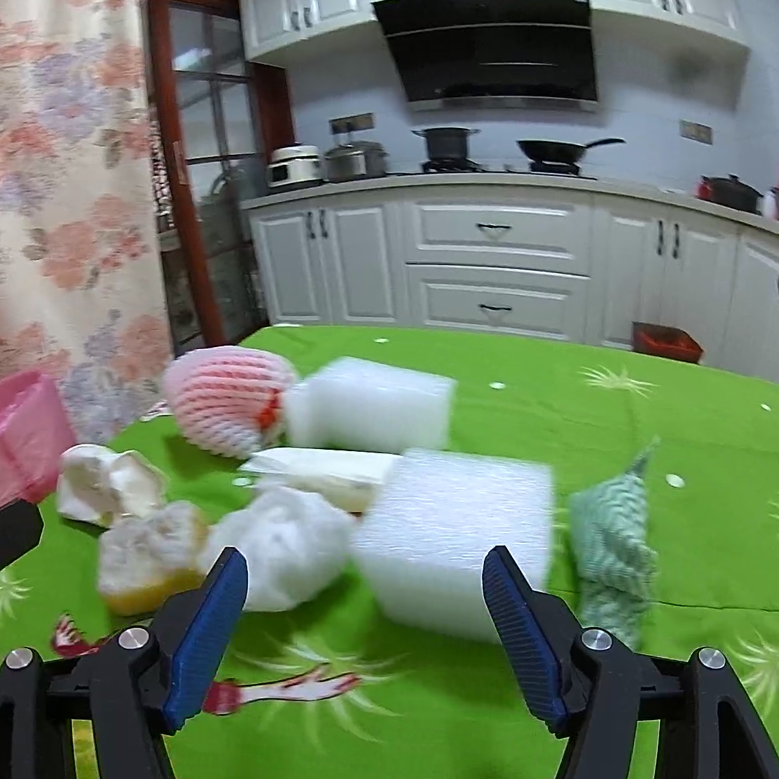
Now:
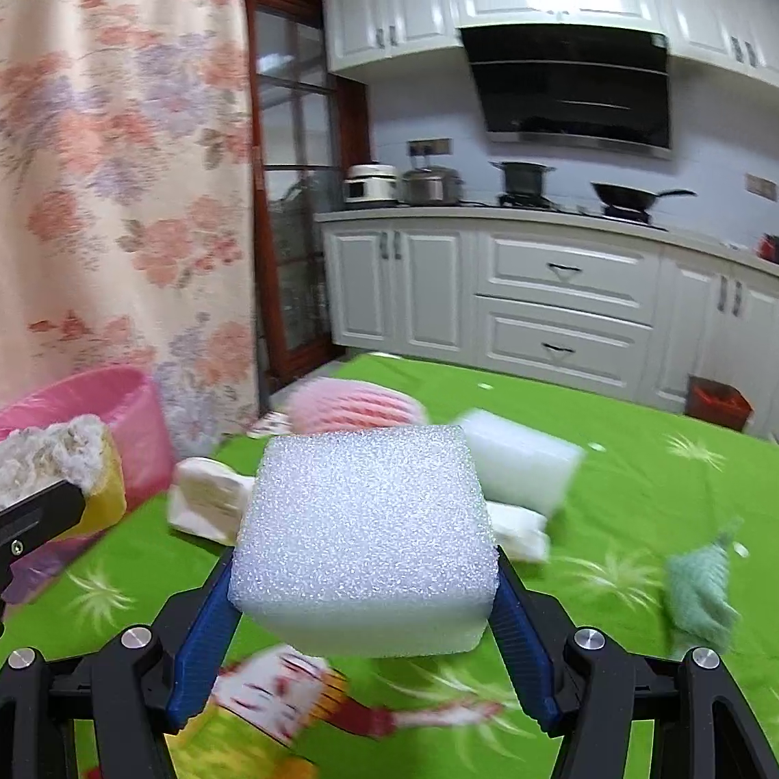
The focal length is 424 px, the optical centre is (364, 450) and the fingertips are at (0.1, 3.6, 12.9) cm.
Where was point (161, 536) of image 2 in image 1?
[54, 526]
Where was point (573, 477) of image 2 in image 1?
[450, 414]
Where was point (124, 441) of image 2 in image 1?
[16, 439]
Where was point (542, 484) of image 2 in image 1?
[413, 425]
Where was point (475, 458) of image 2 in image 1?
[332, 405]
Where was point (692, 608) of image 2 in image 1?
[599, 553]
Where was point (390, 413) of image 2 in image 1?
[250, 372]
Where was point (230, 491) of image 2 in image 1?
[95, 470]
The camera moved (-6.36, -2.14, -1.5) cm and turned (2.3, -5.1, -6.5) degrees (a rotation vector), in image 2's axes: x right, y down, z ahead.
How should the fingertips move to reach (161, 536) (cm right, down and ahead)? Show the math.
Match in image 1: (54, 526)
Lens distortion: too large to triangulate
Estimated depth ≈ 28.3 cm
Right of the camera ≈ -15.0 cm
Down from the camera ≈ 6.3 cm
From the fingertips = (right, down, depth) - fingertips = (-15.0, 6.3, 28.3) - (0.1, 3.6, 12.9) = (-15.1, 2.7, 15.4) cm
Would closing now pinch that exact spot? no
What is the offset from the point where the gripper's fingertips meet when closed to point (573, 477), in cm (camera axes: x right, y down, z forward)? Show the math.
Match in image 1: (450, 414)
Lens distortion: too large to triangulate
Estimated depth ≈ 29.9 cm
Right of the camera ≈ 16.2 cm
Down from the camera ≈ 2.1 cm
From the fingertips = (right, down, depth) - fingertips = (16.2, 2.1, 29.9) - (0.1, 3.6, 12.9) = (16.1, -1.5, 17.0) cm
Would closing now pinch that exact spot? no
